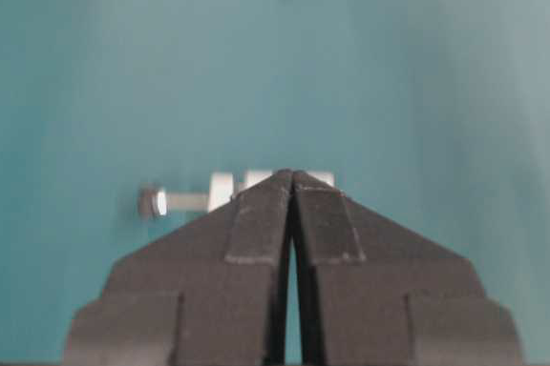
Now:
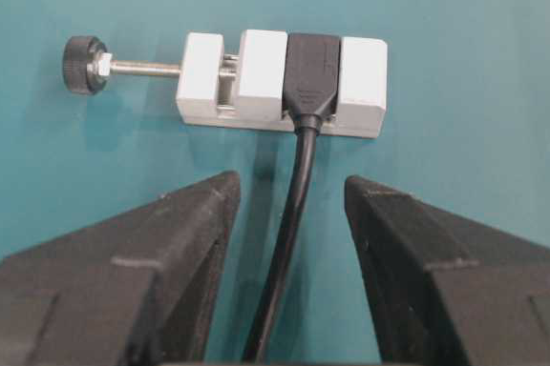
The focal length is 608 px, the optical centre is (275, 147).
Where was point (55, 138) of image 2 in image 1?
[131, 241]
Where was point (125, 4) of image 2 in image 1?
[167, 150]
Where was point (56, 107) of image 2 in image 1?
[130, 221]
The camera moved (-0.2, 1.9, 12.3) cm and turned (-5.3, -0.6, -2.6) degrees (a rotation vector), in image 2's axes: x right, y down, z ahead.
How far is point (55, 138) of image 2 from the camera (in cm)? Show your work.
In image 1: (131, 241)
Lens distortion: small
Corrected for the turn = (131, 241) rotated by (5.3, 0.6, 2.6) degrees = (136, 178)
Disparity in x = 136 - 55 = 81 px
Pixels from centre = 136 - 275 = -139 px
Depth = (focal length × move right - pixels from centre × move ahead) / disparity = (608 × (-0.2) - (-139) × 12.3) / 81 = (-121.6 - (-1709.7)) / 81 = 1588.1 / 81 = 19.6 cm
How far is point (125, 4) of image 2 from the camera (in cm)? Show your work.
In image 1: (167, 150)
Lens distortion: small
Corrected for the turn = (167, 150) rotated by (5.3, 0.6, 2.6) degrees = (174, 89)
Disparity in y = 89 - 4 = 85 px
Pixels from centre = 89 - 147 = -58 px
Depth = (focal length × move down - pixels from centre × move ahead) / disparity = (608 × 1.9 - (-58) × 12.3) / 85 = (1155.2 - (-713.4)) / 85 = 1868.6 / 85 = 22.0 cm
